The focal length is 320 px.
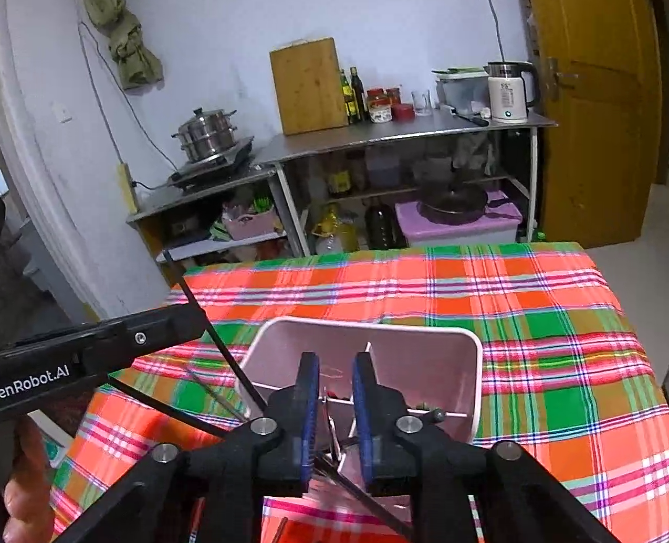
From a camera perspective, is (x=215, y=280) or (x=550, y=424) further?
(x=215, y=280)

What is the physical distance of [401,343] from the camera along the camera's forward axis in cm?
20.4

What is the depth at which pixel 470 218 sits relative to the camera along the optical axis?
1235 millimetres

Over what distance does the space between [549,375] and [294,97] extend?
149.4cm

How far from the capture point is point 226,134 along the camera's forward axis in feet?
4.114

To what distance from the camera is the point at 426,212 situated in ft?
4.394

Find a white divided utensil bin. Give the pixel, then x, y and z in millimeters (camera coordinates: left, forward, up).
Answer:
[474, 350], at (-82, 173, -46)

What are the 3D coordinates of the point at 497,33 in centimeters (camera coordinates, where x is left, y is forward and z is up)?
(-78.7, 109.9, 116.7)

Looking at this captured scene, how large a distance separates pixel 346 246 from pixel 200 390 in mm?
1343

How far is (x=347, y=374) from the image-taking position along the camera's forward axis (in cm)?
23.7

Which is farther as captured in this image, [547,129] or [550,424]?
[547,129]

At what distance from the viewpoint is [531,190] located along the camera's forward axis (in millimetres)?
1139

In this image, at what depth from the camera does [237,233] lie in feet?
4.317

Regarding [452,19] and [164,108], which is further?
[164,108]

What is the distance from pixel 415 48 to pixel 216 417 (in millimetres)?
1588

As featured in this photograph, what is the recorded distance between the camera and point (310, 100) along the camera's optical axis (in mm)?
1357

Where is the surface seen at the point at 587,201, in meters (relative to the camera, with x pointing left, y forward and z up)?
(-1.252, 1.208, 0.358)

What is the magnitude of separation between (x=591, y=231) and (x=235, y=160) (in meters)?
1.775
